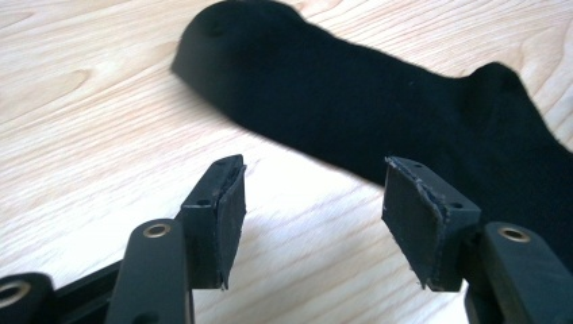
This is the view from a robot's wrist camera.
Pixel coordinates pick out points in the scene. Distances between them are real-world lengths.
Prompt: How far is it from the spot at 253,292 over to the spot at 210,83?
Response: 9.6 centimetres.

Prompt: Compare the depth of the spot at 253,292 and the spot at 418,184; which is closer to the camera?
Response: The spot at 418,184.

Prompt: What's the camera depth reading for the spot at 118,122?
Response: 13.9 centimetres.

